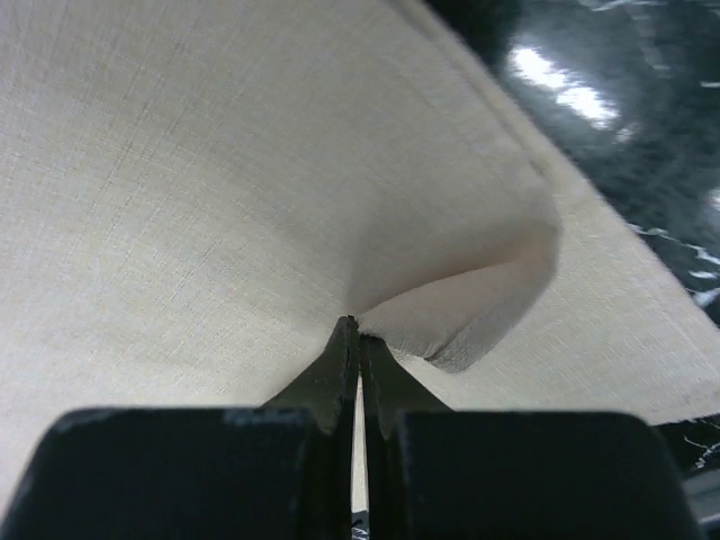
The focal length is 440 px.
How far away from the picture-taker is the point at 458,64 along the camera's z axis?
0.10 meters

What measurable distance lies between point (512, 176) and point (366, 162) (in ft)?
0.12

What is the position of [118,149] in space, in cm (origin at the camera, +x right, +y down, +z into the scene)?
(-6.3, -3.2, 11.2)

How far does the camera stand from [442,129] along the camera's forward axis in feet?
0.35

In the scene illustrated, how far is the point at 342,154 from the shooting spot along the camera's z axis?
0.363 ft

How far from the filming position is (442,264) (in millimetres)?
132

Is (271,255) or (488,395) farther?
(488,395)

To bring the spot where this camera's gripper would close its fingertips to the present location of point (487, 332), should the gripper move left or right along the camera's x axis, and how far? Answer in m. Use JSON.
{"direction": "right", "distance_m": 0.041}

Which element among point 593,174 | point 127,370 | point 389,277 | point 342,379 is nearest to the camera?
point 342,379

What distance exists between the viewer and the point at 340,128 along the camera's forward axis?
0.351 feet

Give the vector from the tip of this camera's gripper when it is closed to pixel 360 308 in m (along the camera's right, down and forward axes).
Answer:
(0.000, -0.008, -0.007)

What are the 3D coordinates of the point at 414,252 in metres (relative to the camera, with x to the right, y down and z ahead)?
(0.015, -0.006, 0.129)

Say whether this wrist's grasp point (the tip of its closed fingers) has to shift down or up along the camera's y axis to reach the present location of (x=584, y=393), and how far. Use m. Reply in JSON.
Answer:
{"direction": "down", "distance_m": 0.025}

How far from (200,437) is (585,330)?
141 millimetres

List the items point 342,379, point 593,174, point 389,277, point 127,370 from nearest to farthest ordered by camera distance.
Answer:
1. point 342,379
2. point 593,174
3. point 389,277
4. point 127,370

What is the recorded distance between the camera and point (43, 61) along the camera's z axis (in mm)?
100

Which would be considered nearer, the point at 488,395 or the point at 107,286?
the point at 107,286

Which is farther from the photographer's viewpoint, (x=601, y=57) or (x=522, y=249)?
(x=522, y=249)

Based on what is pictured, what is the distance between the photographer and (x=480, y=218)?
121mm

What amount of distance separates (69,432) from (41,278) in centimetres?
13.5

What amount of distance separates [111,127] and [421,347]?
10.5 cm

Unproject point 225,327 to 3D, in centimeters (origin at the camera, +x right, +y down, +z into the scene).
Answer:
(-4.6, 1.8, 14.6)

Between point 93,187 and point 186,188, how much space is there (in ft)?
0.09

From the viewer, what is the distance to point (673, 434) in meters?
0.18

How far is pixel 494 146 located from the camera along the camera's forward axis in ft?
0.36

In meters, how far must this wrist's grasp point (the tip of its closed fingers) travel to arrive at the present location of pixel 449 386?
0.04

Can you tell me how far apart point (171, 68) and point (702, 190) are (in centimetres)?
13.5
